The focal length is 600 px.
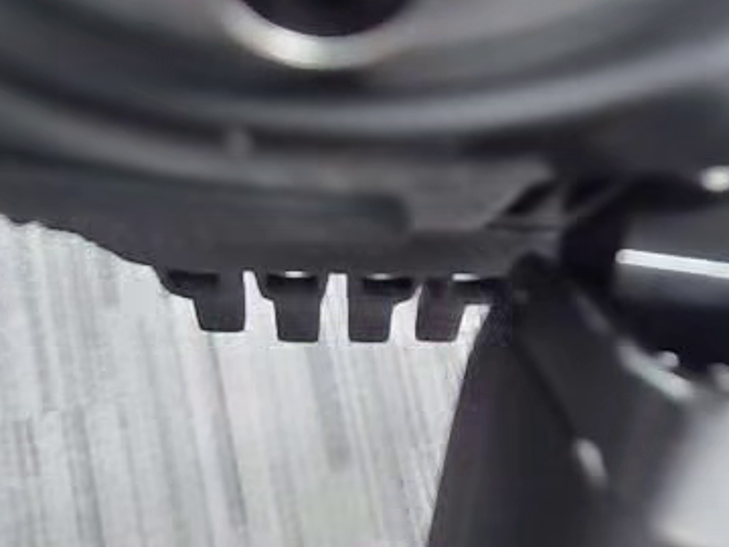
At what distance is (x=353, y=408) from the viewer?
0.680 meters

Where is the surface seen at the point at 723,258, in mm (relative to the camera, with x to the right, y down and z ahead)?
(29, -1, 50)

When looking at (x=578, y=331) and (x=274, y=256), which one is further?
(x=274, y=256)

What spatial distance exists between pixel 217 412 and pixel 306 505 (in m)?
0.142

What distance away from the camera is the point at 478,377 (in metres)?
0.064

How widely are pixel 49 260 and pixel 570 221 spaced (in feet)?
1.921

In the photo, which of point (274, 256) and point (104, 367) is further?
point (104, 367)

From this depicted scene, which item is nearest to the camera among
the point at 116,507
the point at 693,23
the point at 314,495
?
the point at 693,23

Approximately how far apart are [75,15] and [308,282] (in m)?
0.081

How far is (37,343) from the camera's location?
0.536 metres

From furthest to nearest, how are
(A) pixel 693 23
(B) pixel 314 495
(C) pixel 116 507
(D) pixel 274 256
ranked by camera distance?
(B) pixel 314 495
(C) pixel 116 507
(D) pixel 274 256
(A) pixel 693 23

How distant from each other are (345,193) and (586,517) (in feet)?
0.118

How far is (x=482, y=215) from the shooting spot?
0.214ft

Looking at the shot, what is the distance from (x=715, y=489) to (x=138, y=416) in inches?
23.27

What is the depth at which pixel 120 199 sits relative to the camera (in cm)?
6.1

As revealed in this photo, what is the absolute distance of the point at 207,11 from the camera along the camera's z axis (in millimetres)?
48

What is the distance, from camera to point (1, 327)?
0.525m

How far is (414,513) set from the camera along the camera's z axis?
27.15 inches

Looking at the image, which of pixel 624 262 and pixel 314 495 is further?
pixel 314 495

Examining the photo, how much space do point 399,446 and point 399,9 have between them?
690 mm

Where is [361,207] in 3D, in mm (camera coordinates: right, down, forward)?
(0, -7, 65)

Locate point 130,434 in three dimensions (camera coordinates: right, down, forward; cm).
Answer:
(-22.3, 15.4, 55.6)

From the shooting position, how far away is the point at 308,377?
2.166 feet
